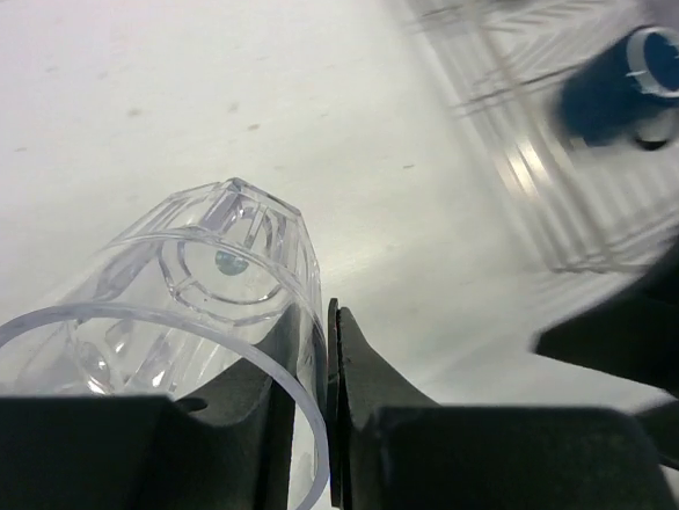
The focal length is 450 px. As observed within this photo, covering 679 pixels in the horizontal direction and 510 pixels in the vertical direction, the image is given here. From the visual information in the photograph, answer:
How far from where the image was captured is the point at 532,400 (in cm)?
42.8

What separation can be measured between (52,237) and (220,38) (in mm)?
244

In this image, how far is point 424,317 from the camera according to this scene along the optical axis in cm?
42.5

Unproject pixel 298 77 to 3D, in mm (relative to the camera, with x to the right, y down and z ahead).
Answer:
(-41, -178, 454)

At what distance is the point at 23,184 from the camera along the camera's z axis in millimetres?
380

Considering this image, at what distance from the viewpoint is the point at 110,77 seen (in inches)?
16.36

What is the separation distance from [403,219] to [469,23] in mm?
253

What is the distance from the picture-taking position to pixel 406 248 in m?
0.436

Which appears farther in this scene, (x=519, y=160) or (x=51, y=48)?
(x=519, y=160)

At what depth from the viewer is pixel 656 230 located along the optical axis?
19.76 inches

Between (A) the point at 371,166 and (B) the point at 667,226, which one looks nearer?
(A) the point at 371,166

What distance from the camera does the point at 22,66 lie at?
401 millimetres

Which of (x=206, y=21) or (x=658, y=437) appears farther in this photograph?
(x=206, y=21)

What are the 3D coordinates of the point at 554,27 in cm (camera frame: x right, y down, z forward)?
(25.6, -27.1, 53.7)

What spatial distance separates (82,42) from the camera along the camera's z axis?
1.370 feet

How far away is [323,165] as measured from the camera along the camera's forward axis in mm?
438

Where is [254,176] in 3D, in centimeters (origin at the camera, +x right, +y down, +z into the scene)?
(-7.9, -7.3, 42.2)

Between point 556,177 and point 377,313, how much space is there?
0.254m

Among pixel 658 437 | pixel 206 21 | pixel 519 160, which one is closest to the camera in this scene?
pixel 658 437

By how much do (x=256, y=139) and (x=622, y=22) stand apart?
19.19 inches

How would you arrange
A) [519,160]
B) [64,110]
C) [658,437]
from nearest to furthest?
[658,437] < [64,110] < [519,160]

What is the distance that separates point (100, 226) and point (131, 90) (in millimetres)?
132

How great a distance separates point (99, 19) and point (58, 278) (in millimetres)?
249
